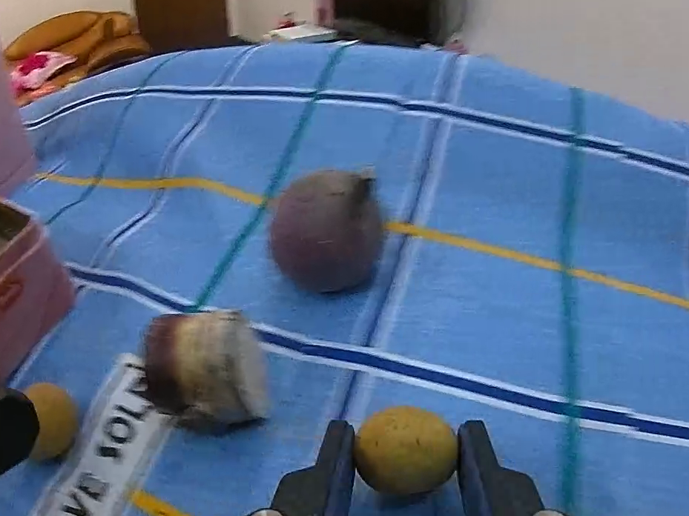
With x increasing toward the image's left edge, which of the cut stub or the round purple root has the larger x?
[A] the round purple root [B] the cut stub
Answer: [B]
Would swinging the camera right bring the cut stub closer to the middle of the image?
[A] yes [B] no
Answer: [B]
